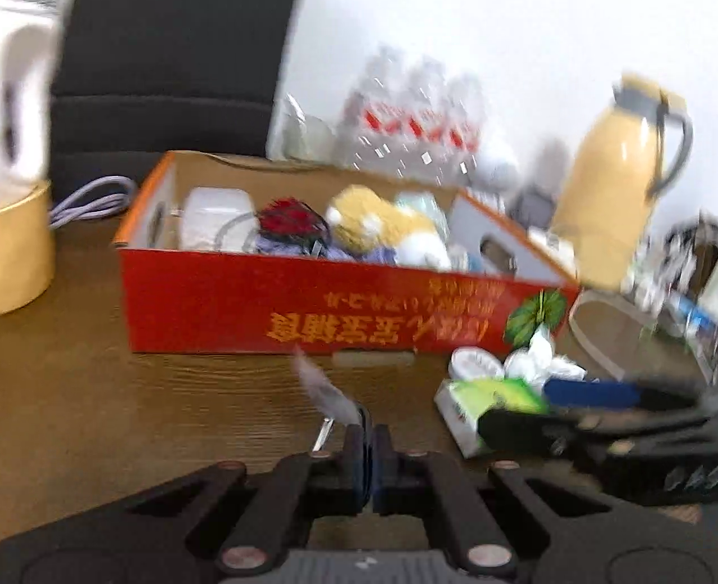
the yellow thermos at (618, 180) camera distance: 18.3 in
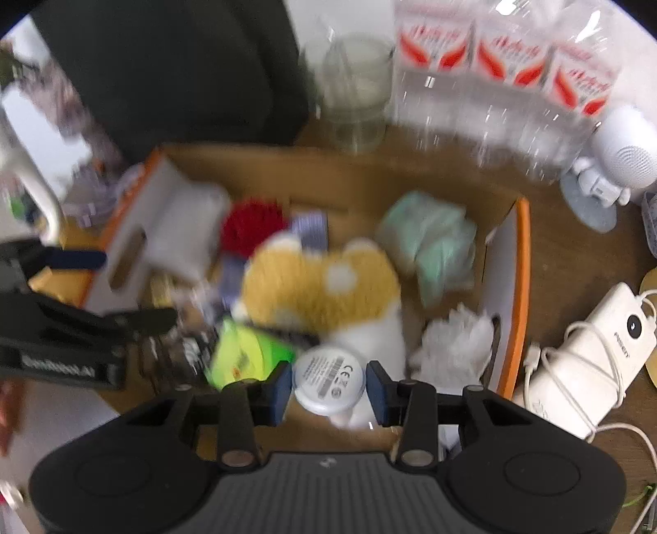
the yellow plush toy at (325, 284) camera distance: 7.5 in
